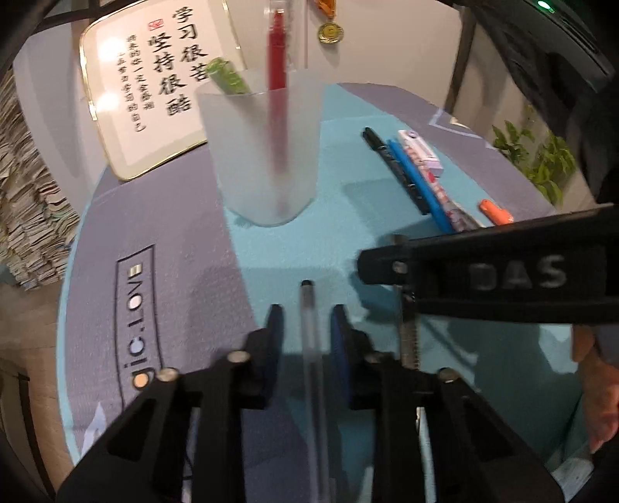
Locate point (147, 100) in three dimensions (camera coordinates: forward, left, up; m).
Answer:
(0.176, 0.183, 0.171)

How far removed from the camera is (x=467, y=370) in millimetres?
104

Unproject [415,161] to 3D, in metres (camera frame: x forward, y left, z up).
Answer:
(0.200, -0.100, 0.088)

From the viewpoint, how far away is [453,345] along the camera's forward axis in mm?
115

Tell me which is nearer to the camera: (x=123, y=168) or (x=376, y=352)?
(x=376, y=352)

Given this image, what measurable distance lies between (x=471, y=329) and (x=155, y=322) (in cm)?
19.8

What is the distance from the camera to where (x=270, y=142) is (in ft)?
0.373

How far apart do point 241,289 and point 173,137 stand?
206mm

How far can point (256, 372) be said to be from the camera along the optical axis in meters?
0.075

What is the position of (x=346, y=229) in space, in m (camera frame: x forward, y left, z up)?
(0.166, -0.025, 0.017)

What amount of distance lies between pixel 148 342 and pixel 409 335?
154 millimetres

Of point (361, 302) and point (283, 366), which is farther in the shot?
point (361, 302)

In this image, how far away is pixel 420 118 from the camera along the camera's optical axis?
30.0 cm

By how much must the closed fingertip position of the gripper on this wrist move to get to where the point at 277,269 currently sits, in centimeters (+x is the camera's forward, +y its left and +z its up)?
(1.6, 2.0, 2.4)

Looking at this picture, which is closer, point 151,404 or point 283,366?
point 151,404

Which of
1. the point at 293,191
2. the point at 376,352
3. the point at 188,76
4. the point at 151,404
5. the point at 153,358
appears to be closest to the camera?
the point at 151,404

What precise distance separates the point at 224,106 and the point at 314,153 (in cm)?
7.2

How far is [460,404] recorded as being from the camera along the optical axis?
51 millimetres

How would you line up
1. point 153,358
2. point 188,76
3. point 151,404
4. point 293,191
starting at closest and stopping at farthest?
point 151,404 → point 153,358 → point 293,191 → point 188,76

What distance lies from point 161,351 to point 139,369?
21 mm

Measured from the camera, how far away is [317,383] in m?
0.106

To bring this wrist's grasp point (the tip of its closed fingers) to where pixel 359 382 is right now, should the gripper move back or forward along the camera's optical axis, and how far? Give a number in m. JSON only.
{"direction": "back", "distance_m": 0.060}

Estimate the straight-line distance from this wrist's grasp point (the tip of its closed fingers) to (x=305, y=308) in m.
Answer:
0.004

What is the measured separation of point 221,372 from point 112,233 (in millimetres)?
189

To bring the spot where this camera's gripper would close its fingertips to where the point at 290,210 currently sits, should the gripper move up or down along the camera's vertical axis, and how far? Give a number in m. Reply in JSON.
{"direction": "up", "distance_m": 0.064}

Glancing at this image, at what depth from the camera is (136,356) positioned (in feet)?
0.348

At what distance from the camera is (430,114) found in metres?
0.314
